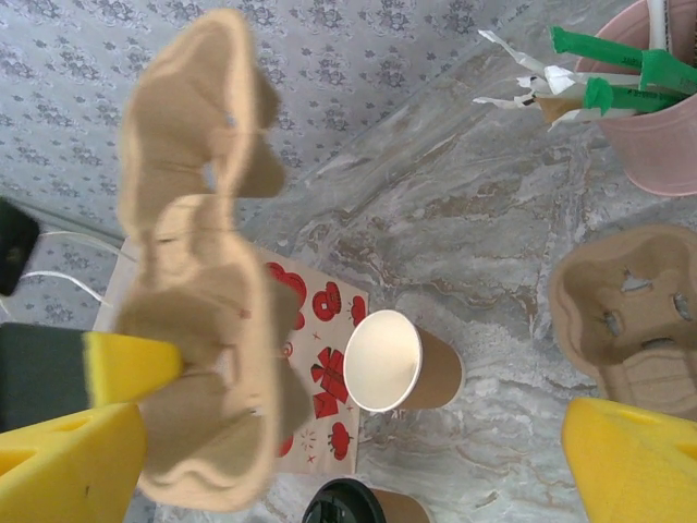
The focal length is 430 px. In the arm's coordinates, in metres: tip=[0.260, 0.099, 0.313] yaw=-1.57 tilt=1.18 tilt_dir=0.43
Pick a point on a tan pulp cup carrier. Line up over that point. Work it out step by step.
Tan pulp cup carrier: at (204, 294)
Going straight down, the gripper lands at: (684, 485)
Error right in the picture ≈ -0.090 m
Error up in the picture ≈ 0.066 m
Picture right, in the arm's axes = (cos(yaw), sin(yaw)) = (cos(-1.57), sin(-1.57)) = (0.001, -1.000)
Picture up, in the arm's axes = (-sin(yaw), cos(yaw)) = (1.000, 0.001)
Move = error right × picture right + error up × picture up = -0.090 × (0.001, -1.000) + 0.066 × (1.000, 0.001) = (0.066, 0.090) m
Target = tip + move = (0.260, 0.099) + (0.066, 0.090) = (0.326, 0.189) m
Length of the move = √(0.066² + 0.090²) = 0.112 m
Lined up before moving (within 0.02 m)? 0.112 ≥ 0.02, so no
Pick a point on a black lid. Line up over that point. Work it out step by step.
Black lid: at (344, 500)
Going straight down, the gripper lands at: (684, 485)
Error right in the picture ≈ -0.203 m
Error up in the picture ≈ -0.003 m
Picture right, in the arm's axes = (cos(yaw), sin(yaw)) = (cos(-1.57), sin(-1.57)) = (0.001, -1.000)
Picture up, in the arm's axes = (-sin(yaw), cos(yaw)) = (1.000, 0.001)
Move = error right × picture right + error up × picture up = -0.203 × (0.001, -1.000) + (-0.003) × (1.000, 0.001) = (-0.003, 0.203) m
Target = tip + move = (0.260, 0.099) + (-0.003, 0.203) = (0.257, 0.302) m
Length of the move = √((-0.003)² + 0.203²) = 0.203 m
Lined up before moving (within 0.02 m)? 0.203 ≥ 0.02, so no
